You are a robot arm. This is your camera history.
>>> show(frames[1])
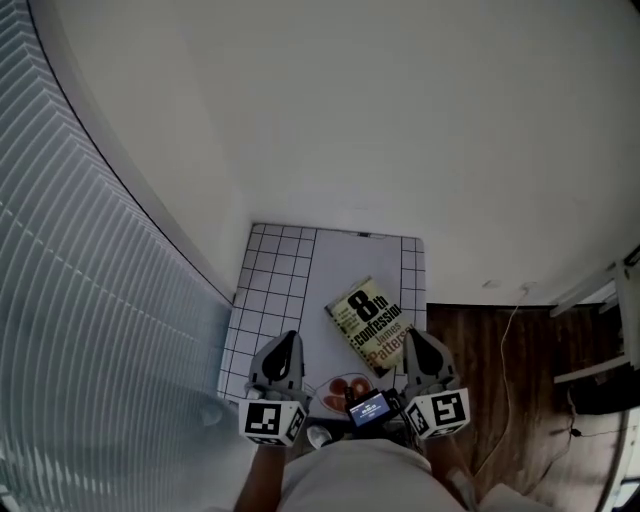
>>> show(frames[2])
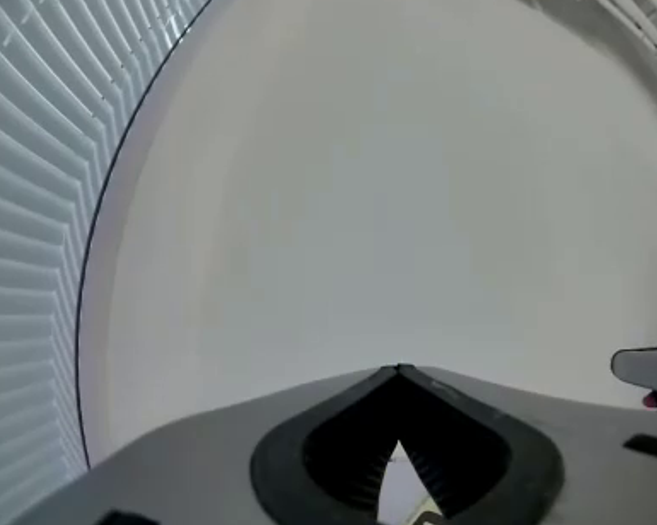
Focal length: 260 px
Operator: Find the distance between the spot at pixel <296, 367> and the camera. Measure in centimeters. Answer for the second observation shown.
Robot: Close to 50.6 centimetres.
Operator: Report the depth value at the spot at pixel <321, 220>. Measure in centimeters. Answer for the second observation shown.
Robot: 53.2 centimetres or so.
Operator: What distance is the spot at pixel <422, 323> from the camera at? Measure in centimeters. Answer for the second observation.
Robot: 51.8 centimetres, roughly.
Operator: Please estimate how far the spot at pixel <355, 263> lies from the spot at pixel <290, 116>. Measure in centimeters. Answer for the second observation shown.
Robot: About 36.8 centimetres apart.
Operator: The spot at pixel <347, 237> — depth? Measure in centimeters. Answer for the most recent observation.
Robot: Looks like 53.1 centimetres.
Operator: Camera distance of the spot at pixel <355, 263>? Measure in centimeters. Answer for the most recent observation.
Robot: Maybe 52.8 centimetres.
